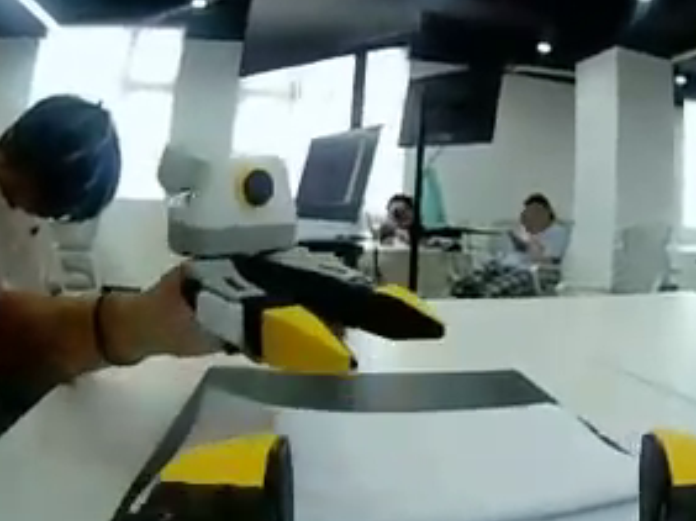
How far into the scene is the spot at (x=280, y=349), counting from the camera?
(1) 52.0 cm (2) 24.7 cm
(2) 24.7 cm
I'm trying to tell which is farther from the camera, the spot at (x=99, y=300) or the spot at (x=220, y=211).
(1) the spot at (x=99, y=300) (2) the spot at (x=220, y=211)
(1) the spot at (x=99, y=300)
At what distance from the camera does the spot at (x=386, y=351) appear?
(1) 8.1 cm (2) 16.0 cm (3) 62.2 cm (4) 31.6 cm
(3) 62.2 cm
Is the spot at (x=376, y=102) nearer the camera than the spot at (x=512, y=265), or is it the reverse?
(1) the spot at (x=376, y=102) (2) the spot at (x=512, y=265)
(2) the spot at (x=512, y=265)
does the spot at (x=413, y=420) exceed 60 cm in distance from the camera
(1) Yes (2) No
(2) No
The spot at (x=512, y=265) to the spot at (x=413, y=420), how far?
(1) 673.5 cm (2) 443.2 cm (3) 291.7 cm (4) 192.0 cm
(3) 291.7 cm
